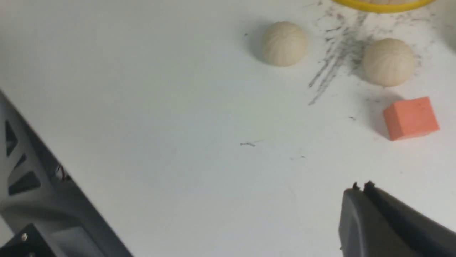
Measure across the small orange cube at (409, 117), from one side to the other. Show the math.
Real size: about 3.7 cm
Opposite edges: (405, 100), (415, 136)
Size in pixels = sqrt((415 - 405)^2 + (136 - 100)^2) = 37 px
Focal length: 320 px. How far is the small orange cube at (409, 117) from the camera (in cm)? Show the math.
Distance from the camera = focal length * real size / size in pixels = 320 * 3.7 / 37 = 32.0 cm
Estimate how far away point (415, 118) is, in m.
0.32
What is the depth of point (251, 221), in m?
0.35
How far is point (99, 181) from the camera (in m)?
0.38
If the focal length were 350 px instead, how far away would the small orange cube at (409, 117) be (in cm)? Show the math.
Distance from the camera = focal length * real size / size in pixels = 350 * 3.7 / 37 = 35.0 cm
